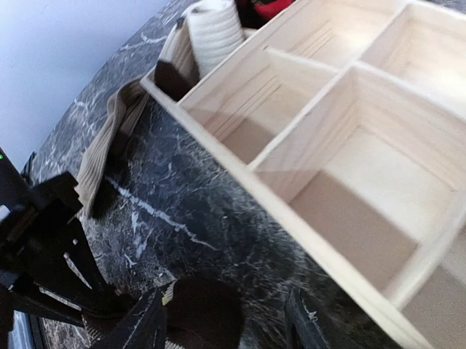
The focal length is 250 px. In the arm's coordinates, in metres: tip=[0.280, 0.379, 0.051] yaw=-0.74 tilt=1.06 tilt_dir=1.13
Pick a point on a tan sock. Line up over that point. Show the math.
Tan sock: at (127, 103)
Going straight down, the gripper lands at: (261, 302)
Offset right in the image ≈ -0.143 m
Offset up in the image ≈ 0.210 m
Image right, in the arm's axes = (cos(yaw), sin(yaw)) = (cos(-0.74), sin(-0.74)) = (0.738, -0.674)
Image up, in the arm's axes = (-sin(yaw), cos(yaw)) = (0.674, 0.738)
Move = offset right * image right + offset up * image up = -0.143 * (0.738, -0.674) + 0.210 * (0.674, 0.738) = (0.036, 0.251) m
New position = tip + move = (0.280, 0.379) + (0.036, 0.251) = (0.316, 0.630) m
Distance to move = sqrt(0.036^2 + 0.251^2) = 0.254 m
Already lined up (within 0.02 m)? 0.254 >= 0.02, so no
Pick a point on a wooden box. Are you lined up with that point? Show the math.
Wooden box: at (333, 114)
Going straight down, the gripper lands at: (261, 302)
Offset right in the image ≈ 0.059 m
Offset up in the image ≈ 0.081 m
Image right, in the arm's axes = (cos(yaw), sin(yaw)) = (cos(-0.74), sin(-0.74)) = (0.738, -0.674)
Image up, in the arm's axes = (-sin(yaw), cos(yaw)) = (0.674, 0.738)
Move = offset right * image right + offset up * image up = 0.059 * (0.738, -0.674) + 0.081 * (0.674, 0.738) = (0.098, 0.020) m
New position = tip + move = (0.280, 0.379) + (0.098, 0.020) = (0.378, 0.399) m
Distance to move = sqrt(0.098^2 + 0.020^2) = 0.100 m
Lined up (within 0.02 m)? 0.100 >= 0.02, so no
